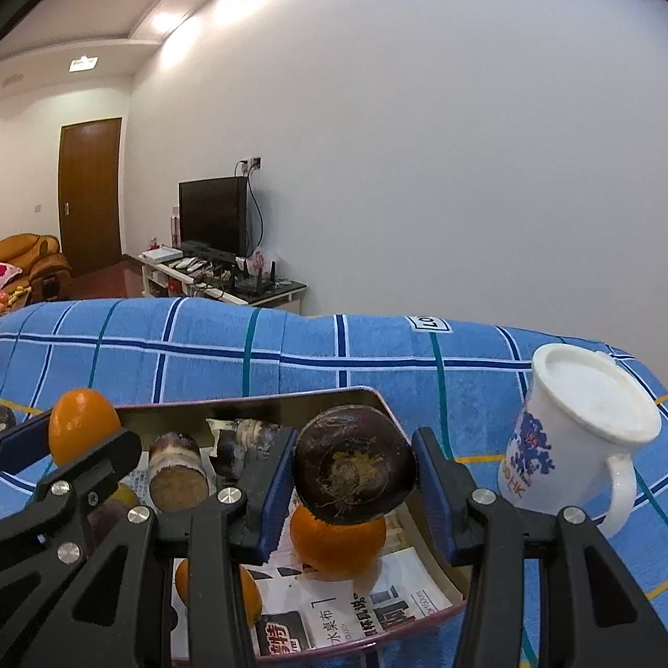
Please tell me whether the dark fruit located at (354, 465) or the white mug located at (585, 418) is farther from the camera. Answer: the white mug
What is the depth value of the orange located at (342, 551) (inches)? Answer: 4.9 in
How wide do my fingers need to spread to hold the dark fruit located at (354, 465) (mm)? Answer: 42 mm
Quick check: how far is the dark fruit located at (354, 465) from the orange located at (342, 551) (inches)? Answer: 2.4 in
